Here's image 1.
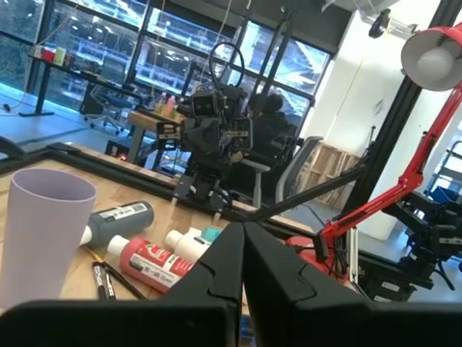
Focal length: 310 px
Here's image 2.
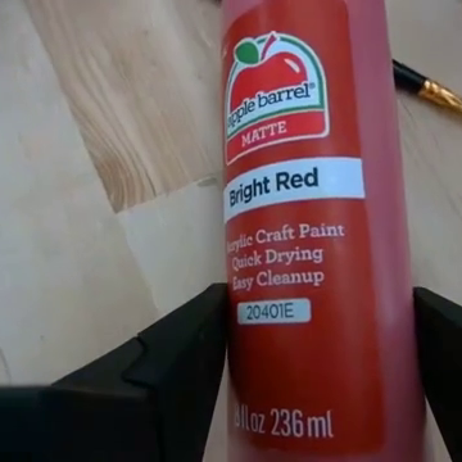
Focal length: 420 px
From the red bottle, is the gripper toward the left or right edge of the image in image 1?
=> Right
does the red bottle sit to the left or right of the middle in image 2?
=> Right
